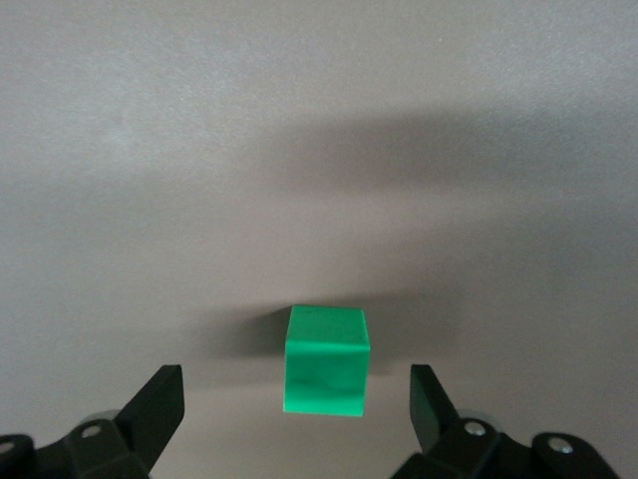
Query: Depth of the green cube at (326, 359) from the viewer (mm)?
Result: ~159 mm
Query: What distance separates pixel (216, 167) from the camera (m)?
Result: ~0.176 m
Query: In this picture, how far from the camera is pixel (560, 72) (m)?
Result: ~0.161 m
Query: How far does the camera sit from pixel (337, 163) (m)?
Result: ~0.174 m
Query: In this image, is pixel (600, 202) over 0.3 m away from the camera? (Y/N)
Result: N
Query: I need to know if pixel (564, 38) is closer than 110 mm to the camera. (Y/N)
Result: N
